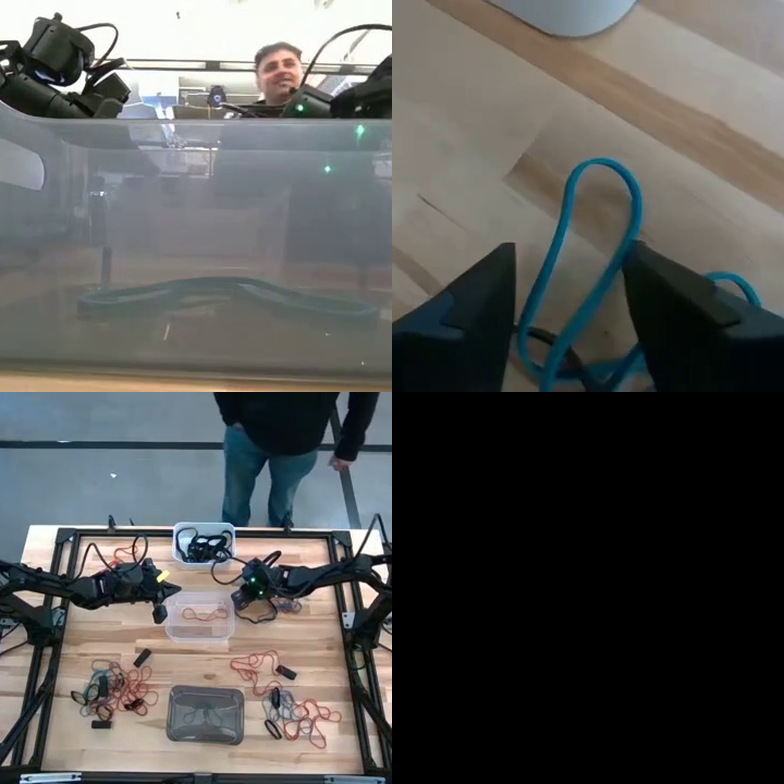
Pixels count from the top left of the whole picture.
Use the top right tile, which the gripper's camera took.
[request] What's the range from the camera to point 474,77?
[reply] approximately 13.4 cm
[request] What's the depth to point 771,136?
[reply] approximately 12.9 cm
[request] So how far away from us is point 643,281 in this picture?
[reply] approximately 8.9 cm
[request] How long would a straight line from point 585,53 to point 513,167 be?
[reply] approximately 5.2 cm
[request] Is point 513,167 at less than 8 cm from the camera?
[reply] no
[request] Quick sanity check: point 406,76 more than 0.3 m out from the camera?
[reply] no
